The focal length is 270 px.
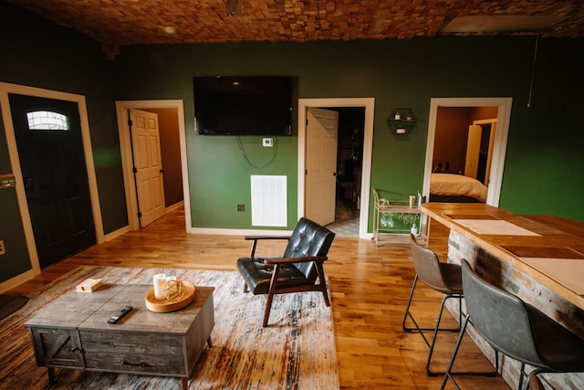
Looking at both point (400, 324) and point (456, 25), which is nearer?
point (400, 324)

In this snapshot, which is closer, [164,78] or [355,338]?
[355,338]

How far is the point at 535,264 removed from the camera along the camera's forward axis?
1.28 metres

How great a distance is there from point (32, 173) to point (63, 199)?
515 mm

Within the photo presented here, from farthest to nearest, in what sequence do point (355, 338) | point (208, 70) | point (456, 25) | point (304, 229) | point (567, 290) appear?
1. point (208, 70)
2. point (456, 25)
3. point (304, 229)
4. point (355, 338)
5. point (567, 290)

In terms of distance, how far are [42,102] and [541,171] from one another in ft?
21.9

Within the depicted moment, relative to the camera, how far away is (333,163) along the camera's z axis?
5059 millimetres

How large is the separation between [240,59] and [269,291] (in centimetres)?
343

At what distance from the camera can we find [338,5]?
2920 millimetres

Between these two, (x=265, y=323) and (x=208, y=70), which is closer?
(x=265, y=323)

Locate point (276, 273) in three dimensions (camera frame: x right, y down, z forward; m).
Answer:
(-0.12, 0.63, 2.19)

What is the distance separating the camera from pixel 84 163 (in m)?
3.89

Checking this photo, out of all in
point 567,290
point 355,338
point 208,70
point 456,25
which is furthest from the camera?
point 208,70

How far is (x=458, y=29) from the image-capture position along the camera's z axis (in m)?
3.60

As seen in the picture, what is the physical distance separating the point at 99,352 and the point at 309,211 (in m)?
3.33

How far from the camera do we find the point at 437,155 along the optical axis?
27.5ft

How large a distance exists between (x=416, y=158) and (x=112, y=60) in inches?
193

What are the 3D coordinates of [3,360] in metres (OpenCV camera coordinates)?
(-2.01, 1.15, 1.91)

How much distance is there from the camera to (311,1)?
284 centimetres

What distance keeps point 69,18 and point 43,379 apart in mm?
3803

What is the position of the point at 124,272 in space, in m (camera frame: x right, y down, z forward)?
(-1.96, 0.91, 3.21)

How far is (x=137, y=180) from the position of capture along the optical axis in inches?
187

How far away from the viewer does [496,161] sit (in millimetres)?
4004
